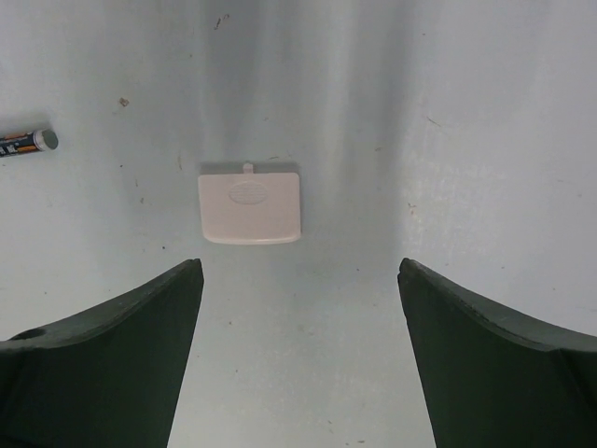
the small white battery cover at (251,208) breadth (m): 0.050
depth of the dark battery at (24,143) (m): 0.169
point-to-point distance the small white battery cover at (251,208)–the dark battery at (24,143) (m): 0.110
